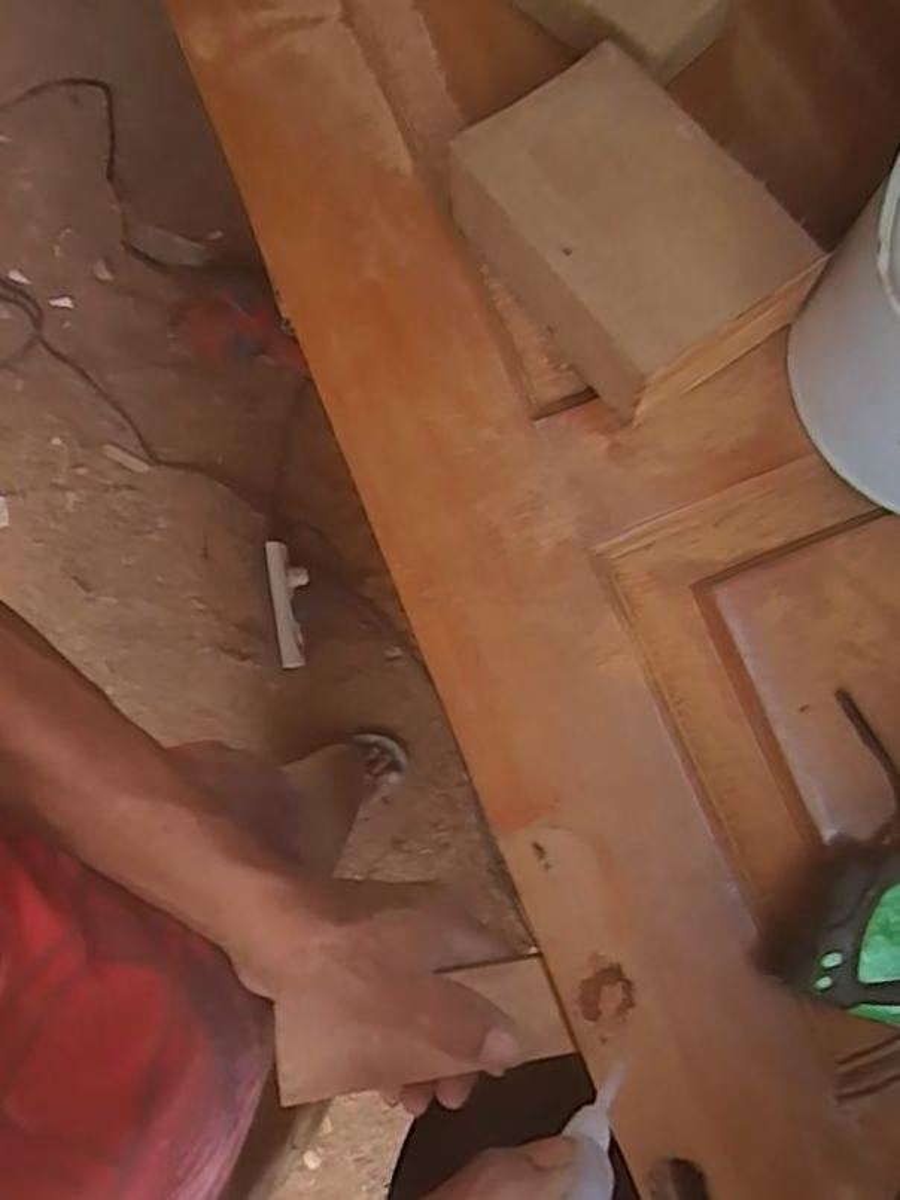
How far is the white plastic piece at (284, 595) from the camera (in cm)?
126.8
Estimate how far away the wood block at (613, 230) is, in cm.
42.0
